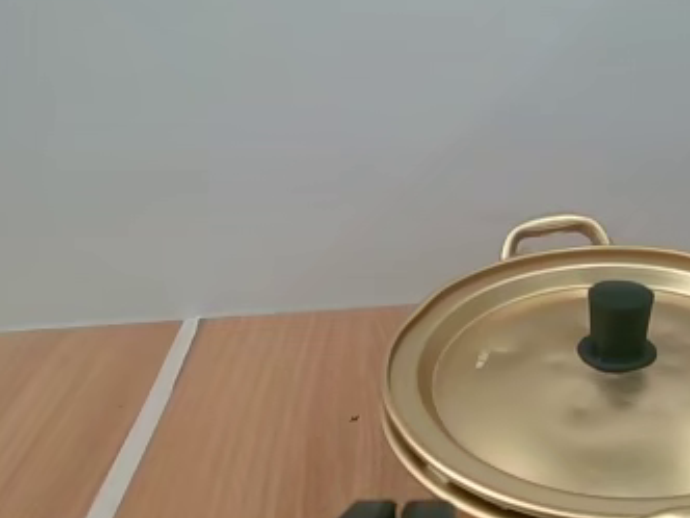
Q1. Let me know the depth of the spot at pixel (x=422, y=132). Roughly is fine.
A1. Around 450 millimeters.

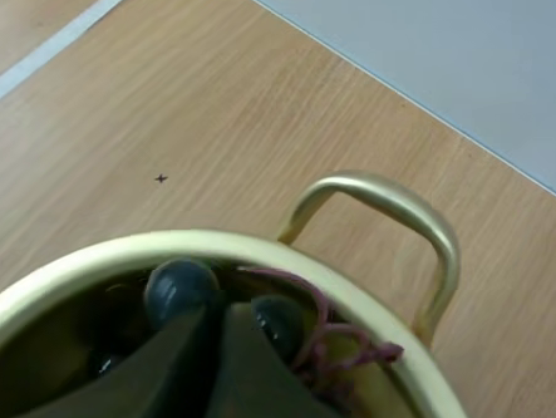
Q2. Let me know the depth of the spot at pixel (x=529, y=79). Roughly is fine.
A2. Around 262 millimeters.

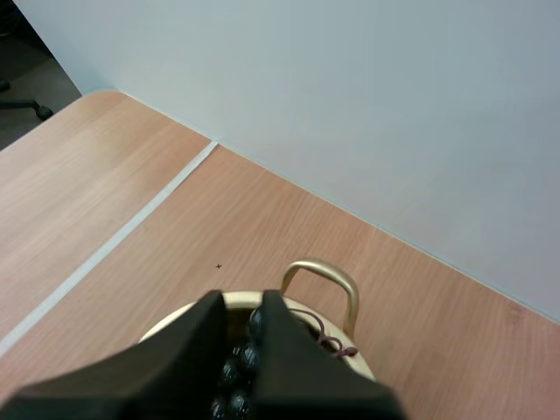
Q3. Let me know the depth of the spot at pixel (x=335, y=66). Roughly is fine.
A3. Around 214 millimeters.

